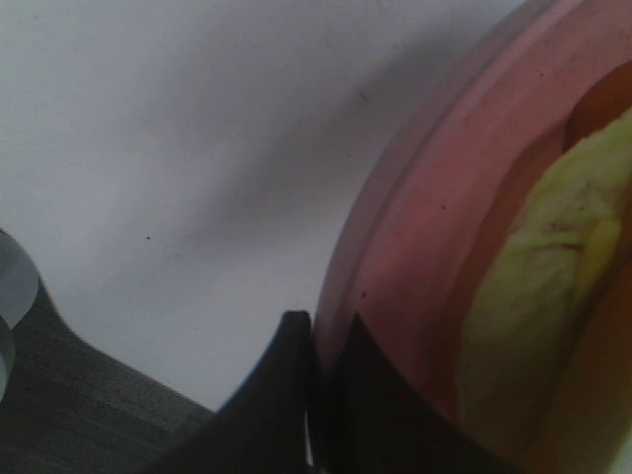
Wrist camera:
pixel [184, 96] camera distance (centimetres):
19.9
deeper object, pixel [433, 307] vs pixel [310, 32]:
pixel [310, 32]
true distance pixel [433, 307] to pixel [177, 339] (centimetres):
14.5
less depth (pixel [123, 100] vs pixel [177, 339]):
pixel [123, 100]
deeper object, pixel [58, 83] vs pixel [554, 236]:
pixel [58, 83]
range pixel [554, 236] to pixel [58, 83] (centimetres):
17.3
